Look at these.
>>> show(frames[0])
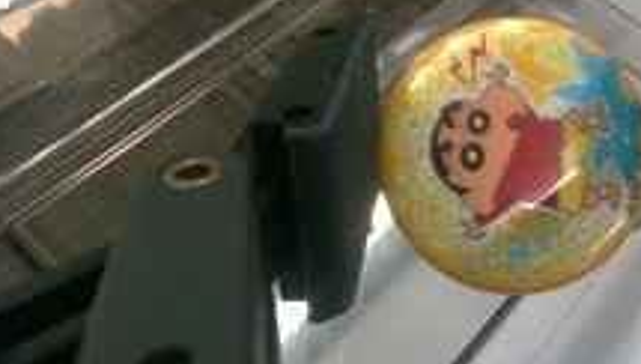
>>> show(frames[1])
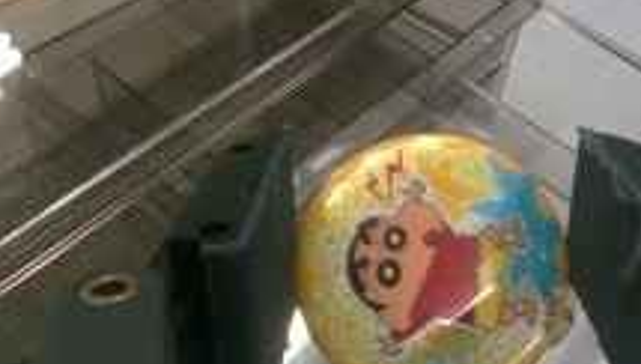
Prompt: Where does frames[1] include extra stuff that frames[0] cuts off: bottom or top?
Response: Top

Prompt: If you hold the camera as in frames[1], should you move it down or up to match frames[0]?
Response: Down

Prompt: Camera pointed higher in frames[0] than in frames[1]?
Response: No

